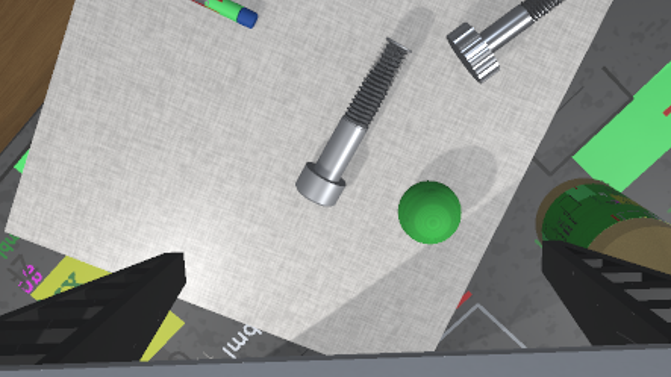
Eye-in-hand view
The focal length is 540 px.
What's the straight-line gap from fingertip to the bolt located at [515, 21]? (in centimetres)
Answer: 25.0cm
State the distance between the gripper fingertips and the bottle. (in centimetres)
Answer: 22.1cm
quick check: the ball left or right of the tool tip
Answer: Right
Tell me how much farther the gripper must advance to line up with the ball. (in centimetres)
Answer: 21.1cm
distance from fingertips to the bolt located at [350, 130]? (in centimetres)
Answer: 22.7cm
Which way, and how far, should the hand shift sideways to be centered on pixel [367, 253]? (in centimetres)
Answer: Right by 0.5cm
